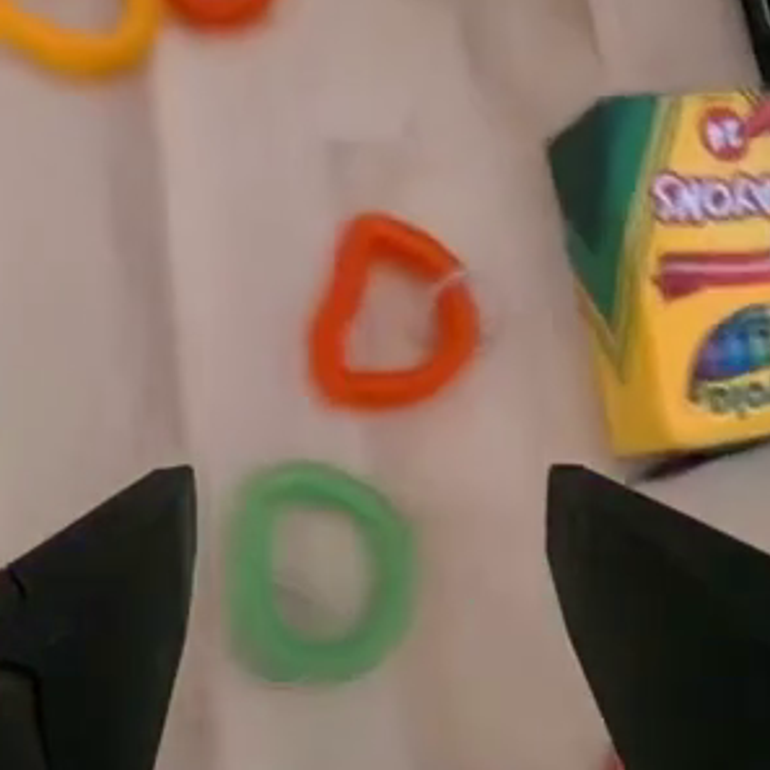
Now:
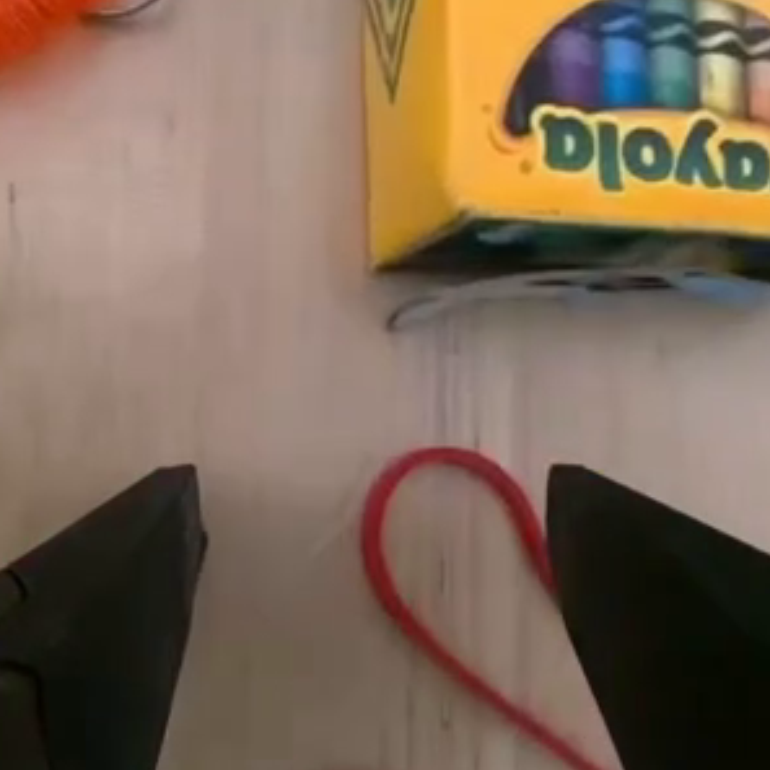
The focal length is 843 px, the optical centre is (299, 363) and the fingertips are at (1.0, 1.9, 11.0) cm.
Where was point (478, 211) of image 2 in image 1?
[685, 445]
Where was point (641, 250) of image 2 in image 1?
[759, 438]
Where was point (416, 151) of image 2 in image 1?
[643, 413]
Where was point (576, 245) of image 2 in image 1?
[728, 443]
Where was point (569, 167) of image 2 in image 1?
[722, 412]
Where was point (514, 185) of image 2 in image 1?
[699, 428]
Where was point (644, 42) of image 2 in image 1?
[744, 337]
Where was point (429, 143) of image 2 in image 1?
[651, 411]
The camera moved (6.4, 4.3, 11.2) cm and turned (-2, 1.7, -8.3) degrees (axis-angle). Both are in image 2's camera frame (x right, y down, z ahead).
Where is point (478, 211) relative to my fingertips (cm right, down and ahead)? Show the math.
Same point in image 1: (685, 445)
Lens distortion: small
Corrected for the turn = (685, 445) rotated by (2, -1.7, 8.3) degrees = (640, 467)
Disparity in y = 467 - 211 = 256 px
Pixels from centre = 467 - 363 = 104 px
Depth = (focal length · move down - pixels from centre · move ahead) / disparity = (843 · 4.3 - 104 · 11.2) / 256 = (3624.9 - 1164.8) / 256 = 2460.1 / 256 = 9.6 cm
Right of the camera = (x - centre x) · depth / focal length = (478 - 299) · 9.6 / 843 = 2.0 cm
Down from the camera = (y - centre y) · depth / focal length = (211 - 363) · 9.6 / 843 = -1.7 cm
Offset = (right, down, depth) - fingertips = (2.0, -1.7, 9.6) - (1.0, 1.9, 11.0) = (1.0, -3.6, -1.4) cm
Between the fingers? no
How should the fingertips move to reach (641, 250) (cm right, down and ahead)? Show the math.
Same point in image 1: (759, 438)
Lens distortion: small
Corrected for the turn = (759, 438) rotated by (2, -1.7, 8.3) degrees = (712, 470)
Disparity in y = 470 - 250 = 220 px
Pixels from centre = 470 - 363 = 107 px
Depth = (focal length · move down - pixels from centre · move ahead) / disparity = (843 · 4.3 - 107 · 11.2) / 220 = (3624.9 - 1198.4) / 220 = 2426.5 / 220 = 11.0 cm
Right of the camera = (x - centre x) · depth / focal length = (641 - 299) · 11.0 / 843 = 4.5 cm
Down from the camera = (y - centre y) · depth / focal length = (250 - 363) · 11.0 / 843 = -1.5 cm
Offset = (right, down, depth) - fingertips = (4.5, -1.5, 11.0) - (1.0, 1.9, 11.0) = (3.5, -3.4, 0.0) cm
Between the fingers? no
